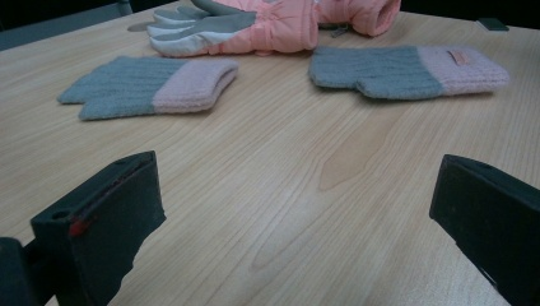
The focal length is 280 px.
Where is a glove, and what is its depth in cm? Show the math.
Position in the image: (145, 86)
Edges: (66, 91), (233, 78)
Size in the image = √((233 − 66)² + (91 − 78)²) = 168 px
True size ≈ 15.9 cm
Distance = focal length × true size / size in the image = 280 × 15.9 / 168 = 26.5 cm
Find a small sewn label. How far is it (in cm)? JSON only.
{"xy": [460, 58], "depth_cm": 25.5}
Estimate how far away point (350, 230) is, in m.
0.14
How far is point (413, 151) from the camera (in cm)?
18.5
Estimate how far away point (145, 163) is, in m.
0.09
